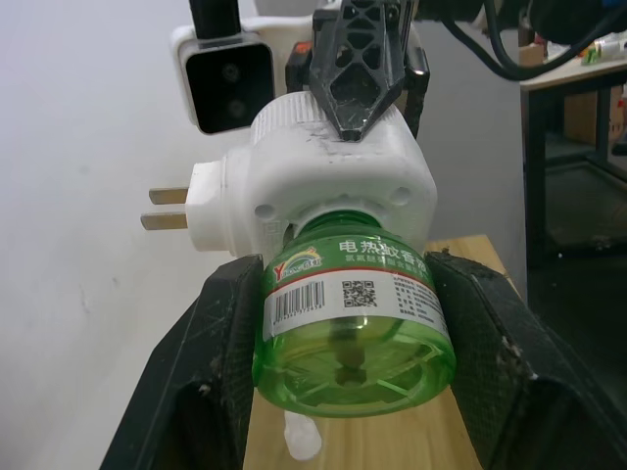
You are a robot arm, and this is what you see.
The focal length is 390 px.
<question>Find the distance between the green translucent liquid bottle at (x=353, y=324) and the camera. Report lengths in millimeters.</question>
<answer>67 mm</answer>
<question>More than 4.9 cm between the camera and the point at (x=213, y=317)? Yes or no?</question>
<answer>Yes</answer>
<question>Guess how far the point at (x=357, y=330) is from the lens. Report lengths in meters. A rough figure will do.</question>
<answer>0.07 m</answer>
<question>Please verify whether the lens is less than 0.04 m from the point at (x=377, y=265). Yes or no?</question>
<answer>No</answer>
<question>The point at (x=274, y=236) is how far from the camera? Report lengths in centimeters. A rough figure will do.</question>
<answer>11 cm</answer>
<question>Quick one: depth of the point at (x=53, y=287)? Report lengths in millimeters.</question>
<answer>284 mm</answer>
